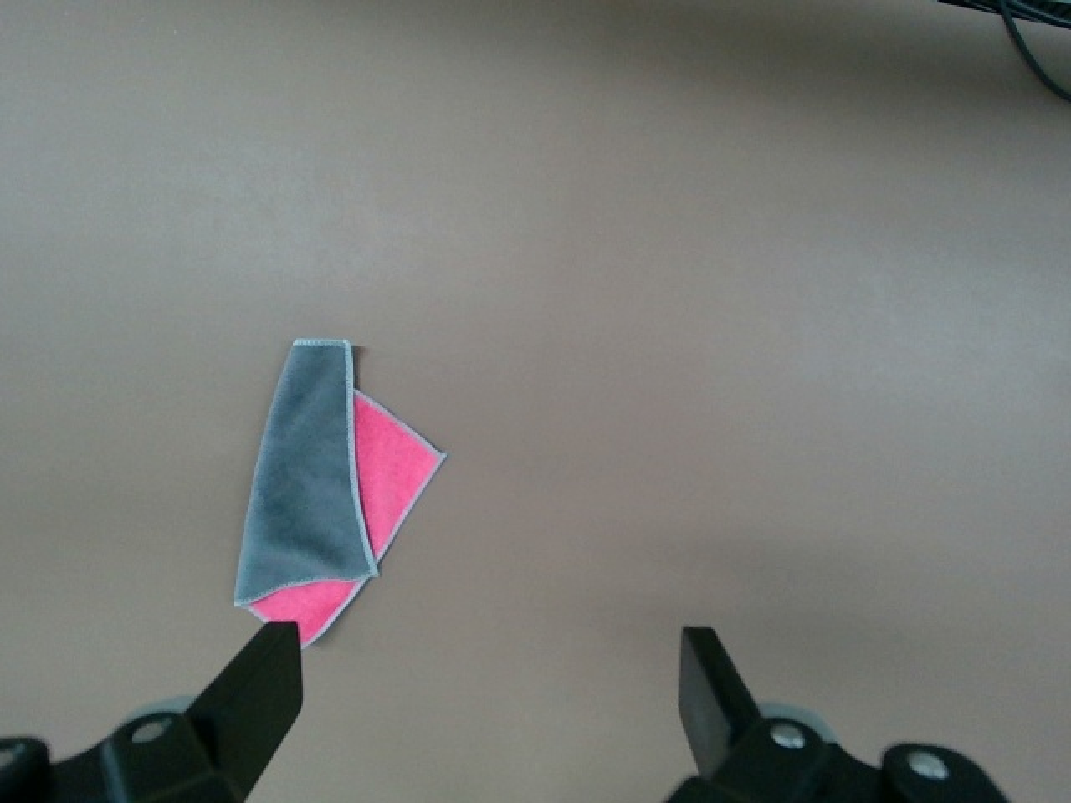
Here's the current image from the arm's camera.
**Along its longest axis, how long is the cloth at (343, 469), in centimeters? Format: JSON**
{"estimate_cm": 23.5}

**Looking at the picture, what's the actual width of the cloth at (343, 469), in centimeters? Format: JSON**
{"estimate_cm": 14.6}

